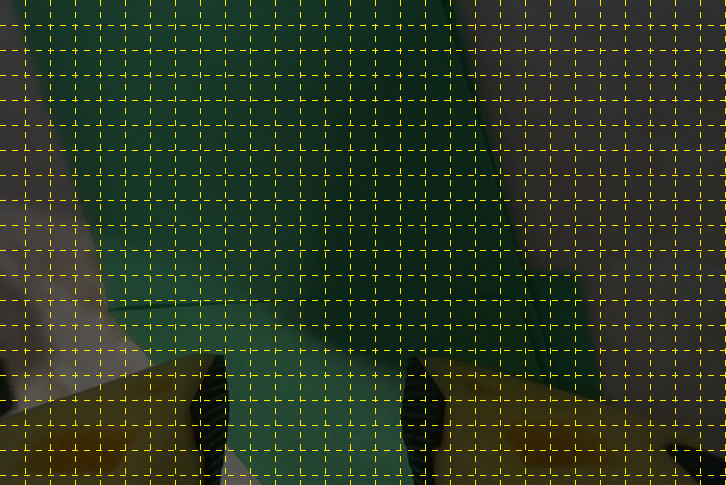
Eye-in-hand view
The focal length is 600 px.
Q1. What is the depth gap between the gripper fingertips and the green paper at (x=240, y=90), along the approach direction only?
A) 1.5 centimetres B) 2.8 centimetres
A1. B) 2.8 centimetres

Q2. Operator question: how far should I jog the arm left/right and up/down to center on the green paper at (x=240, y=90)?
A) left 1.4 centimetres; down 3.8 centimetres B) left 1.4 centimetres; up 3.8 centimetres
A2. B) left 1.4 centimetres; up 3.8 centimetres

